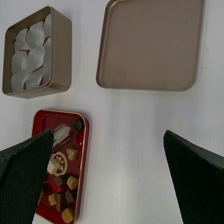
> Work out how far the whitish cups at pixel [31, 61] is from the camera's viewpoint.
46.4 centimeters
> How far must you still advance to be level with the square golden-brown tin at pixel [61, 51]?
28.0 centimeters
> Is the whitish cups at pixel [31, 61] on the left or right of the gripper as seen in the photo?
left
